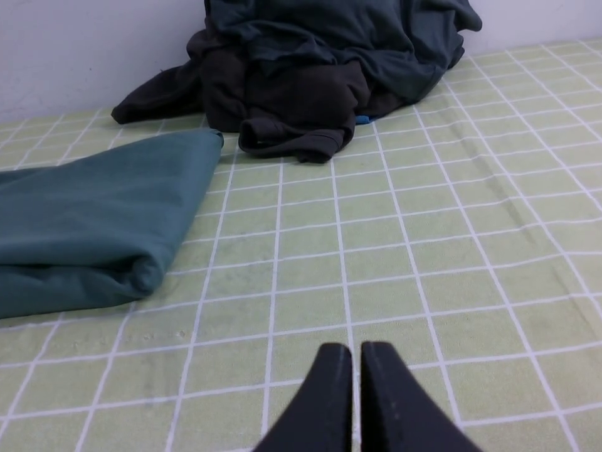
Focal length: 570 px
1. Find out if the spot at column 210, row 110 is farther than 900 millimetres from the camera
No.
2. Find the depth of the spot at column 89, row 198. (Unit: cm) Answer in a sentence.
Looking through the camera, the spot at column 89, row 198 is about 46.5 centimetres away.
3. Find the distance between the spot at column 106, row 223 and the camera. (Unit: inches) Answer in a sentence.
In camera coordinates, the spot at column 106, row 223 has a depth of 16.3 inches.
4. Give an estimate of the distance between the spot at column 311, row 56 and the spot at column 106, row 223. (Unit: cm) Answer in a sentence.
Taking depth into account, the spot at column 311, row 56 and the spot at column 106, row 223 are 26.8 centimetres apart.
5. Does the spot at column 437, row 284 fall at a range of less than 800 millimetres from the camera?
Yes.
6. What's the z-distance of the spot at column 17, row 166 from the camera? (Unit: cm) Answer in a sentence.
The spot at column 17, row 166 lies at roughly 64.8 centimetres from the camera.
